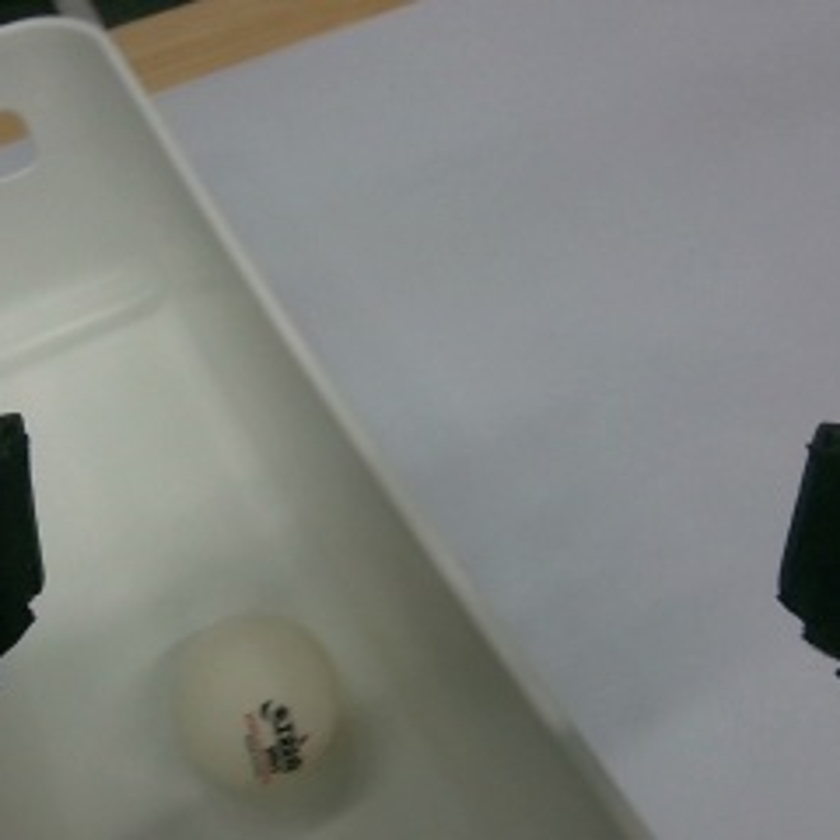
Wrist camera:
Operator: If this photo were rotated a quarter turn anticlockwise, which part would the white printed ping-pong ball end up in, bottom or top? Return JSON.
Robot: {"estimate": "bottom"}
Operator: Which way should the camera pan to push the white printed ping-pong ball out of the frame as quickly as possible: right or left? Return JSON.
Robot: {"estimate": "right"}
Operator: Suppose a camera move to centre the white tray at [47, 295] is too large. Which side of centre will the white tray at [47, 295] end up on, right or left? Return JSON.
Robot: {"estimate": "right"}
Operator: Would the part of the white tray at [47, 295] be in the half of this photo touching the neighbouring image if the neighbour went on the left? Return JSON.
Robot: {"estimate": "yes"}
